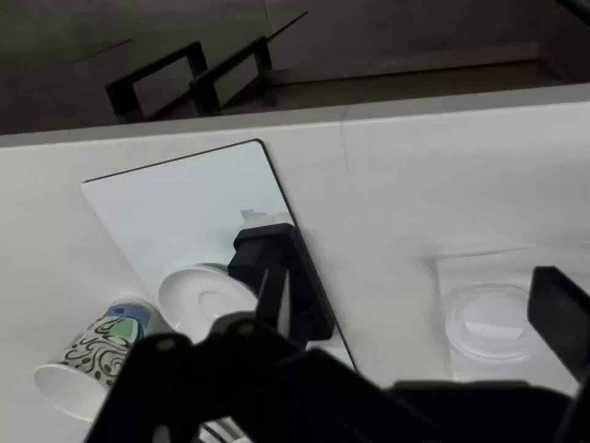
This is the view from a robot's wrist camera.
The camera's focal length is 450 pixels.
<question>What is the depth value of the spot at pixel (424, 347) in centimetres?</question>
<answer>46 centimeters</answer>
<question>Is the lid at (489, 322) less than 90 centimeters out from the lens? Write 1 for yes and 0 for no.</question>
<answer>1</answer>
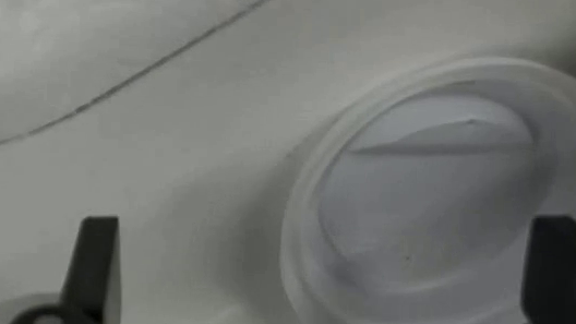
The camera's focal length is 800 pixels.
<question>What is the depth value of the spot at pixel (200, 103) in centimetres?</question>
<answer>19 centimeters</answer>
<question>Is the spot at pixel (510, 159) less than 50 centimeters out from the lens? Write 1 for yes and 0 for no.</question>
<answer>1</answer>
